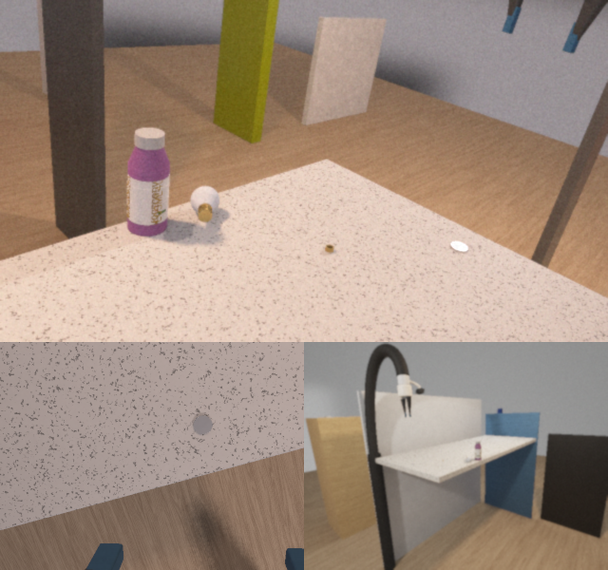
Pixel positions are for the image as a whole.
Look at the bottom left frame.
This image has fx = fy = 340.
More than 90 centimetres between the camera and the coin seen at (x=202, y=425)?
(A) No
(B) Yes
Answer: A
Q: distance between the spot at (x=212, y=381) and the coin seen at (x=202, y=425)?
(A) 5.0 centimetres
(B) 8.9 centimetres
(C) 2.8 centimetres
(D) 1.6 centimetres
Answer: A
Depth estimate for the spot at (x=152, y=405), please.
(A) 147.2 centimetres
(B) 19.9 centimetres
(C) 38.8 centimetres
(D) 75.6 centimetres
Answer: C
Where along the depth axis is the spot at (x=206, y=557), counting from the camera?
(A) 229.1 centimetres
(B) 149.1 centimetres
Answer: B
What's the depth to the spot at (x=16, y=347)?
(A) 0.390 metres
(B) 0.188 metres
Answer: A
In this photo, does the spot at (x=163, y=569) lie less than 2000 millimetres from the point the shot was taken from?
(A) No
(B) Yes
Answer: B
